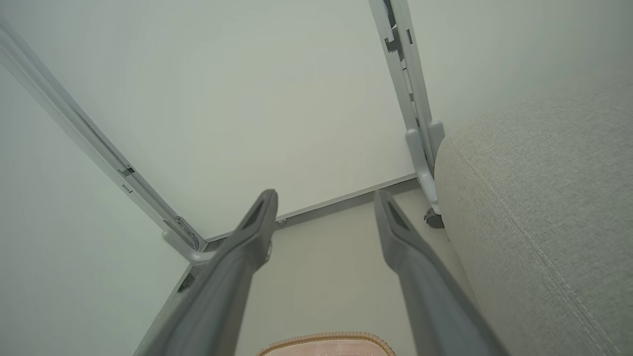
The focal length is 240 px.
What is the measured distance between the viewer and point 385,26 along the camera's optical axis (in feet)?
1.99

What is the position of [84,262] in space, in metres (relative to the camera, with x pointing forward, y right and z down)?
(0.650, -0.645, 0.237)

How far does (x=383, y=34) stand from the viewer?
61.6 centimetres

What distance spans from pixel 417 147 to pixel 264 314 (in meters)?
0.69

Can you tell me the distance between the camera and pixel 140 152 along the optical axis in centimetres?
85.9

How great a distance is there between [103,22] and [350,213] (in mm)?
955

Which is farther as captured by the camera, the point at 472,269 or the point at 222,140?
the point at 222,140

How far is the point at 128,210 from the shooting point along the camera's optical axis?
2.625 feet

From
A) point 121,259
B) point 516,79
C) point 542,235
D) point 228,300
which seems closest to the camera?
point 228,300

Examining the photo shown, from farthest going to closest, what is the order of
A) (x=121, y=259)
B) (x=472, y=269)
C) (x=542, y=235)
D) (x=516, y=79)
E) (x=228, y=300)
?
(x=121, y=259) > (x=516, y=79) > (x=472, y=269) > (x=542, y=235) > (x=228, y=300)

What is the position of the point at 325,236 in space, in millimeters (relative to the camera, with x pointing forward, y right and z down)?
(869, 34, 213)

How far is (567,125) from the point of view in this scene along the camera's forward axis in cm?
29.7

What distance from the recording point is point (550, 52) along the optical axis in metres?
0.59

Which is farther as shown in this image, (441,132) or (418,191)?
(418,191)

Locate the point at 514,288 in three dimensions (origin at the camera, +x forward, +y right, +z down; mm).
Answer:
(245, 207, 116)

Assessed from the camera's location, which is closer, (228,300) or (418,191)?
(228,300)

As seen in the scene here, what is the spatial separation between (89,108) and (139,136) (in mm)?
175

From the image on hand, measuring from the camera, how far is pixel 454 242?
0.45 meters

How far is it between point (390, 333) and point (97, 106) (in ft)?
3.56

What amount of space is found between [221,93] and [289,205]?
45.1 centimetres

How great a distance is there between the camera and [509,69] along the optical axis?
0.62 metres

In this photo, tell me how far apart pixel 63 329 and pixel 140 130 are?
595mm

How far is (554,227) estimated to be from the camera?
22.8cm
